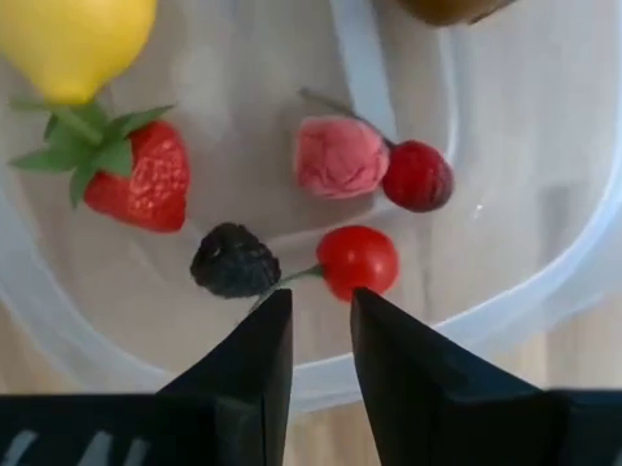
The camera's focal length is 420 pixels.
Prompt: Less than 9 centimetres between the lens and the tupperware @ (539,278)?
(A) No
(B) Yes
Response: A

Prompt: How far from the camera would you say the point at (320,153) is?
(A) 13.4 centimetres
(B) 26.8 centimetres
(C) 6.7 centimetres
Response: A

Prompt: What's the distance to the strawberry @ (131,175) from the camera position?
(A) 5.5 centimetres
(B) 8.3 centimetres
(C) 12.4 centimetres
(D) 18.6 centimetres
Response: C

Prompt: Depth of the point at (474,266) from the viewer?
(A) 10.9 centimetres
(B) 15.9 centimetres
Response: B

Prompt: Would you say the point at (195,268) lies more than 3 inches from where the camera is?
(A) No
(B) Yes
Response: B

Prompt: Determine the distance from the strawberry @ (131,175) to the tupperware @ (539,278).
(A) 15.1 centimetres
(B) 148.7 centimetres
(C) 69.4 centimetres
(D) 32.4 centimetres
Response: A

